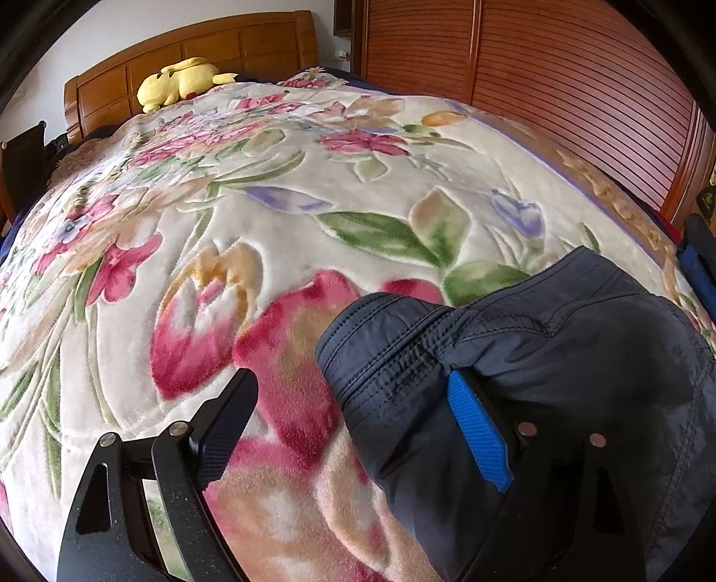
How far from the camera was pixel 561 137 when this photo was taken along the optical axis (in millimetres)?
451

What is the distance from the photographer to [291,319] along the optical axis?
17.3 centimetres

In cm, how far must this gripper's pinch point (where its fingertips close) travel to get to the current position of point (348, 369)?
0.6

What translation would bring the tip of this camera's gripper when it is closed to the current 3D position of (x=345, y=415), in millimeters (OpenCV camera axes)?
(-3, 19, -9)

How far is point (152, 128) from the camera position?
2.154ft

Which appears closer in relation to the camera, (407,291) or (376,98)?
(407,291)

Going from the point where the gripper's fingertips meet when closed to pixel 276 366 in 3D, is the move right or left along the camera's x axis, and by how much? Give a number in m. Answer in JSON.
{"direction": "left", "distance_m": 0.043}

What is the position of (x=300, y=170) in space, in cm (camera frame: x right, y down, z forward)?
(-6.1, -15.5, 30.2)

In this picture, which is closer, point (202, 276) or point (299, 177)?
point (202, 276)

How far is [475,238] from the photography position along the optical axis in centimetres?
23.3

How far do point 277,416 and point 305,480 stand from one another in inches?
1.48

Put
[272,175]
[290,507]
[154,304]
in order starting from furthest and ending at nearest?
[272,175] > [154,304] > [290,507]

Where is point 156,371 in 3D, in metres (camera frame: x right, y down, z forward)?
(-0.125, 0.046, 0.141)

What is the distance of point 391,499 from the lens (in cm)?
10.0

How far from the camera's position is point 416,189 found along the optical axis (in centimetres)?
28.1

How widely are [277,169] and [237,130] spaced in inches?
11.56

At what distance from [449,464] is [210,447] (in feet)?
0.298

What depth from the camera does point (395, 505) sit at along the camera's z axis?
9.7cm

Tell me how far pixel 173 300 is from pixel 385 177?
0.254 m

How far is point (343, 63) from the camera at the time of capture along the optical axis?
4.002 feet

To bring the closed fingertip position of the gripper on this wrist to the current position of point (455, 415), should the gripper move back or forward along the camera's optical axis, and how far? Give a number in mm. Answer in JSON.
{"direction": "back", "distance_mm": 30}

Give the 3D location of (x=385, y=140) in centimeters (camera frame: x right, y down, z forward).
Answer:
(5.2, -24.7, 37.5)

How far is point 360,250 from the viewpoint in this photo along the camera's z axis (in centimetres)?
21.6

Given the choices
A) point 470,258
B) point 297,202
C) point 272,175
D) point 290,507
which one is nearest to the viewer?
point 290,507

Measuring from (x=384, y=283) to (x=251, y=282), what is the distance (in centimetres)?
9.6

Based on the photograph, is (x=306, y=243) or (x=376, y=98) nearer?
(x=306, y=243)

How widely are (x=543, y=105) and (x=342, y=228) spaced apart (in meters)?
0.704
